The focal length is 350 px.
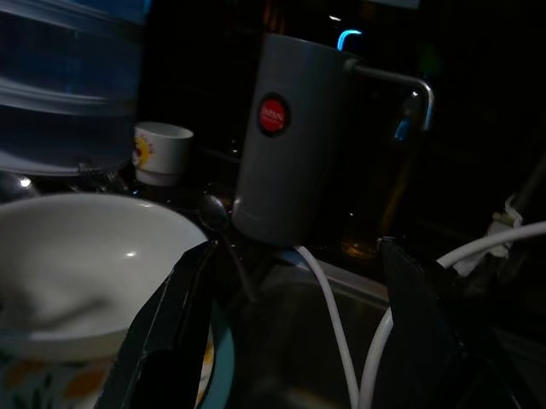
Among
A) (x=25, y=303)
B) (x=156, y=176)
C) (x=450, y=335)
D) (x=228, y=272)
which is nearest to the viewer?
(x=450, y=335)

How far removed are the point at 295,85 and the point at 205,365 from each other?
0.912ft

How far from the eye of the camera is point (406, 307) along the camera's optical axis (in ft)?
0.292

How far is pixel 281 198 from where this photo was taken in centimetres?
41.4

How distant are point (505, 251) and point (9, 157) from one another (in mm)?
614

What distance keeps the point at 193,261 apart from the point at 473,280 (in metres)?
0.453

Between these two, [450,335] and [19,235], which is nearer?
[450,335]

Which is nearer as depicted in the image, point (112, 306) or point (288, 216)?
point (112, 306)

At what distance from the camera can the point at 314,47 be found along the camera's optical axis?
35.1 cm

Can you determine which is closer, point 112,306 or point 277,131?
point 112,306

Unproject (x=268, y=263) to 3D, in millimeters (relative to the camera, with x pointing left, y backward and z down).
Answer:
(13, -431, 85)

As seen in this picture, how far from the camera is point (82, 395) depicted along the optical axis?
0.177m

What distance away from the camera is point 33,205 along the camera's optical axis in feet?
0.798

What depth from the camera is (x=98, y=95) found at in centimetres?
44.5

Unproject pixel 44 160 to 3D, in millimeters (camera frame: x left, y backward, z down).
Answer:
(309, -450, -45)

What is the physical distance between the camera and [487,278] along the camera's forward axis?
0.434 meters

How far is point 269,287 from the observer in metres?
0.416

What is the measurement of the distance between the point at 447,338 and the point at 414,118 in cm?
37.6

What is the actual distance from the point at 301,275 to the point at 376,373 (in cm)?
17.9

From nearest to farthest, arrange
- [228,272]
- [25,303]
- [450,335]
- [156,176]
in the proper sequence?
[450,335] → [25,303] → [228,272] → [156,176]

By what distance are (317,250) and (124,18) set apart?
38.4cm

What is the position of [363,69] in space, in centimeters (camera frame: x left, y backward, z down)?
(-8.6, -34.8, -12.6)

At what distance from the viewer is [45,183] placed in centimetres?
42.1
